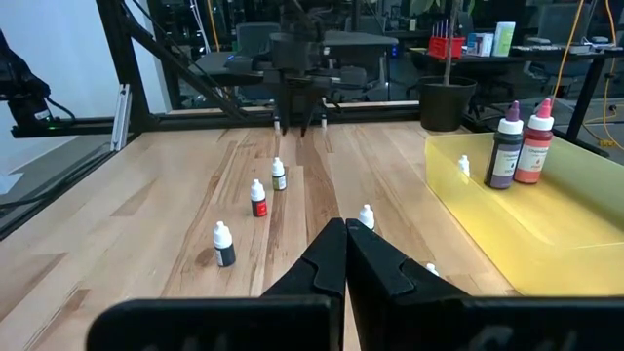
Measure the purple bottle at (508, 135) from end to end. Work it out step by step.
True span ≈ 12.1 cm
Edge pixels: (498, 188), (516, 101)
Span in pixels = √((516 - 498)² + (188 - 101)²) = 89 px
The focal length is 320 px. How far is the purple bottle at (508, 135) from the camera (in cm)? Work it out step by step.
Distance = focal length · true span / span in pixels = 320 · 12.1 / 89 = 43.5 cm
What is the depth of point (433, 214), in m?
0.398
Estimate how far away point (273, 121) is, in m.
0.739
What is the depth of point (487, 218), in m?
0.317
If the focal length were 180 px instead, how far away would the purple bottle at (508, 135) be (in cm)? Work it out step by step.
Distance = focal length · true span / span in pixels = 180 · 12.1 / 89 = 24.5 cm
